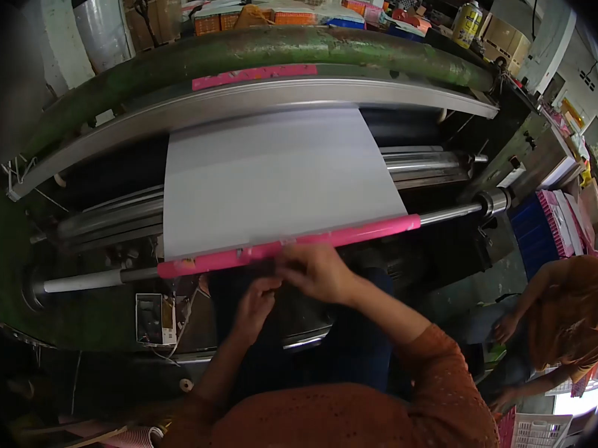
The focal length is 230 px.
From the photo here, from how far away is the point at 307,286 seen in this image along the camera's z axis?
293 millimetres

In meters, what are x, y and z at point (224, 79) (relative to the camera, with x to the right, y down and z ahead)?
(-0.267, -0.530, 0.681)

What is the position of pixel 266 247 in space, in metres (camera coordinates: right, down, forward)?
(-0.049, 0.036, 0.344)

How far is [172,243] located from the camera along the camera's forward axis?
36.0 cm

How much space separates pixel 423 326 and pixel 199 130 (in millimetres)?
579

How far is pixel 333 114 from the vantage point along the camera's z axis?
508mm

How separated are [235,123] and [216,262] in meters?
0.324

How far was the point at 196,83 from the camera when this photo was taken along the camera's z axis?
65.7cm

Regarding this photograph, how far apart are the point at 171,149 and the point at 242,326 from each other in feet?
1.288

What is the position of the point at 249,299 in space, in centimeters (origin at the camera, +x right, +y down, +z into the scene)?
(-8.4, 12.9, 37.0)

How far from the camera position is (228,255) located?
339mm

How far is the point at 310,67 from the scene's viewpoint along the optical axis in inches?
28.87

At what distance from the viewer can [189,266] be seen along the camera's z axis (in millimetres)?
328

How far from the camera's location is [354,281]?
0.295m

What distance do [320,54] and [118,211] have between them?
0.499 m

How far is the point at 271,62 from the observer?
28.8 centimetres

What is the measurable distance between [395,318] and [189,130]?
55.3 cm
